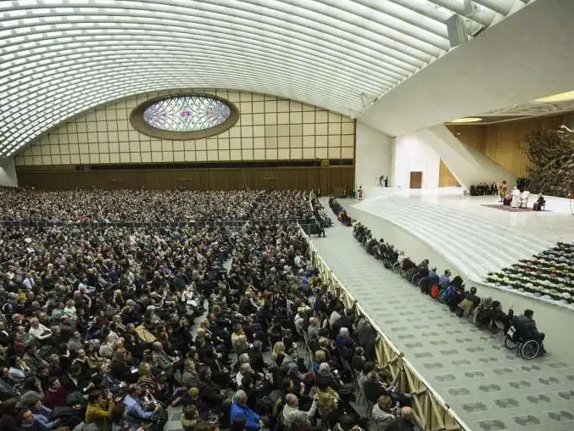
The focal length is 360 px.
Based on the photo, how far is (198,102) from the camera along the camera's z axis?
1421 inches

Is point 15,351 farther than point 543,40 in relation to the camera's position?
No

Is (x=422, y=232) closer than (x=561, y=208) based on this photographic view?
Yes

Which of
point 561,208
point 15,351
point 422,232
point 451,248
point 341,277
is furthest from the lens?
point 561,208

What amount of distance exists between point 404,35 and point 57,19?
631 inches

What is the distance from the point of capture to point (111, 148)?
36.7 metres

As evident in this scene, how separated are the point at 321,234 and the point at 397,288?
720 centimetres

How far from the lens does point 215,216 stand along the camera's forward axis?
18.7 meters

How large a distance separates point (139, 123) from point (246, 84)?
12.9 meters

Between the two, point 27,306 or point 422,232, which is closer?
point 27,306

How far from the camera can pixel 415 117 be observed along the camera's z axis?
2153 cm

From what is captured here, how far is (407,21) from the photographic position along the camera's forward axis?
36.8ft

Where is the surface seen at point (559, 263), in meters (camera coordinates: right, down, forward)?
(7.60, 1.34, 10.41)

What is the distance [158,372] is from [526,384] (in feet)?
18.1

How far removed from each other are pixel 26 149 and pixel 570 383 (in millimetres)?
46917

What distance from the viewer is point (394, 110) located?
73.8 ft

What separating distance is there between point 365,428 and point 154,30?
778 inches

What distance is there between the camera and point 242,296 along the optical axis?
8.19 metres

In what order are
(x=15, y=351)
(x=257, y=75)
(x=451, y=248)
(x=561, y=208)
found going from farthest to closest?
(x=257, y=75) > (x=561, y=208) > (x=451, y=248) > (x=15, y=351)

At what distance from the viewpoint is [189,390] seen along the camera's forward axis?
4.18 m

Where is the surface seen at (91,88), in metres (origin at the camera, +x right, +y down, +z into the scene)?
(-16.85, -10.89, 30.92)

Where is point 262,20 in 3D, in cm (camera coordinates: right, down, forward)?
(-103, -807, 1516)

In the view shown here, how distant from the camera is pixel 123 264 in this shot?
1074 cm
